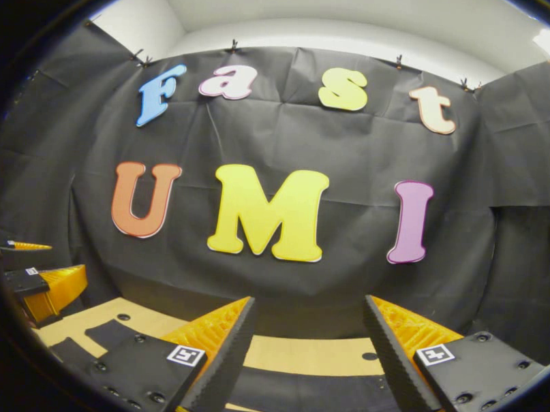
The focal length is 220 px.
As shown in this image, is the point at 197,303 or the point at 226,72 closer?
the point at 197,303

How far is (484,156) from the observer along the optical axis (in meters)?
0.59

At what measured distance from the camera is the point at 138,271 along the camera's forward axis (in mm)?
647

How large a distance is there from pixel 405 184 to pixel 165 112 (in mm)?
932

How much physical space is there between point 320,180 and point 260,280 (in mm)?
388

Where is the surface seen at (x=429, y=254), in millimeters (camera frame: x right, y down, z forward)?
(525, 191, 594)

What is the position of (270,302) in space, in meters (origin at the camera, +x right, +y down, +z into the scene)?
(-0.022, 0.334, 0.607)

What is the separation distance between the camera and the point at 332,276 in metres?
0.59

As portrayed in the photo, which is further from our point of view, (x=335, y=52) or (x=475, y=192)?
(x=335, y=52)

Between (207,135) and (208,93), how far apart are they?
22.2 cm

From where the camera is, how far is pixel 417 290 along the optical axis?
1.931 ft

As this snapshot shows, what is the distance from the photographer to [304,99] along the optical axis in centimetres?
70.2

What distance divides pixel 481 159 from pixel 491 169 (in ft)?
0.25

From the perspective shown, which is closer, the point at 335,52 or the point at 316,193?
the point at 316,193

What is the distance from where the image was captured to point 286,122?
68.7cm

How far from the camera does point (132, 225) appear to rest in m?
0.66

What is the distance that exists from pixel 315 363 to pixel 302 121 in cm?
88.8

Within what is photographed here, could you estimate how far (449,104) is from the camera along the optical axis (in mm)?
652

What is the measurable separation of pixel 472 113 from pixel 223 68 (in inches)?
46.95

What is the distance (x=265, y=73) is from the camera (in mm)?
731

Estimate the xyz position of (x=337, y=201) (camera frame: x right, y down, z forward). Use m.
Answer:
(0.186, -0.017, 0.628)
